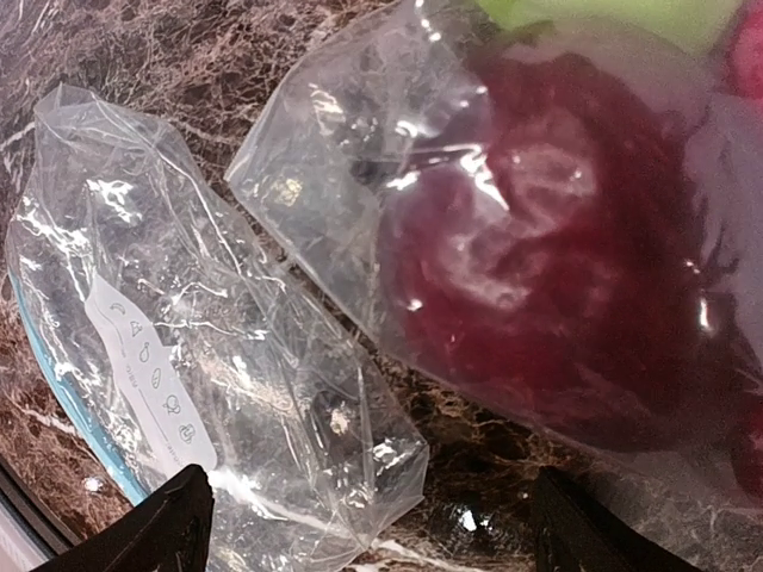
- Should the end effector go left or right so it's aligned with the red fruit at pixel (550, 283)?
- right
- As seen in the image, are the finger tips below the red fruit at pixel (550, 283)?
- yes
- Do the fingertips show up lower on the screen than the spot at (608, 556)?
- no
